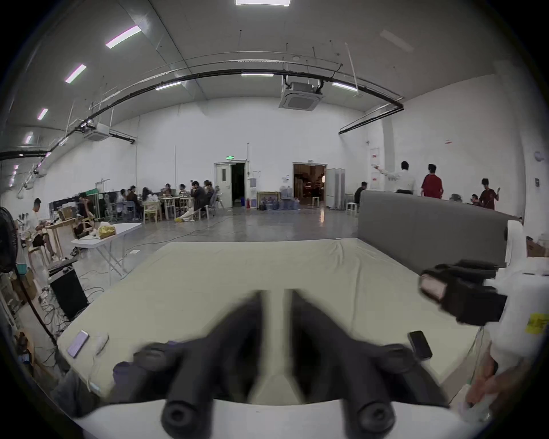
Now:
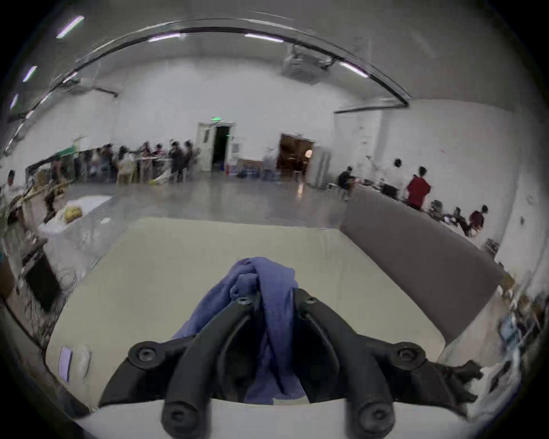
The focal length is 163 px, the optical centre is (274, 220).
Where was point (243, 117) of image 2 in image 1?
[256, 152]
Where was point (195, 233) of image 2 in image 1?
[223, 252]
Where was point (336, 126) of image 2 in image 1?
[343, 146]
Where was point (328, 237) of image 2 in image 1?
[345, 244]
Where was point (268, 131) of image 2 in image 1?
[281, 162]
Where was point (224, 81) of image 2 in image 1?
[232, 121]
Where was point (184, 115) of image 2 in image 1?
[201, 156]
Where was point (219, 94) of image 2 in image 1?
[230, 133]
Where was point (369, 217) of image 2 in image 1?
[382, 216]
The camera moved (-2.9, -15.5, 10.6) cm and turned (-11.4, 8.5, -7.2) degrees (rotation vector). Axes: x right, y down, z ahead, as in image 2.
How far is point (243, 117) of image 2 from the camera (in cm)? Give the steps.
In image 1: (256, 152)
Lens distortion: too large to triangulate
Depth by eye ≈ 535.4 cm
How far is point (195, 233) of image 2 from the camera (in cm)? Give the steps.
In image 1: (223, 252)
Lens distortion: too large to triangulate
Depth by eye ≈ 115.1 cm
